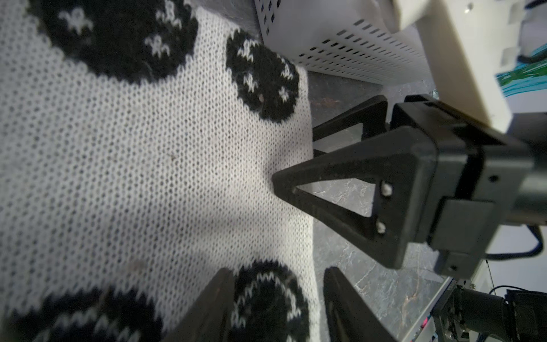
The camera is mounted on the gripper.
Give me the direct distance from the scarf seen at <147, 166> to the surface at <286, 274>. (in inches) Leave out the unit.
Answer: 4.4
Give me the direct distance from the surface at <197, 39> to the surface at <87, 272>. (in inches) Leave out the unit.
Answer: 5.1
Give me the direct distance from the surface at <440, 280> to the surface at <183, 324>. (in inches) Leave out the unit.
Answer: 18.1
Give me the direct distance from the surface at <390, 217> to the surface at <273, 267>. (in inches) Leave out the unit.
Answer: 3.3
How far away from the viewer does the scarf seen at <147, 166> sit in inches? Leave out the unit.
Answer: 4.0
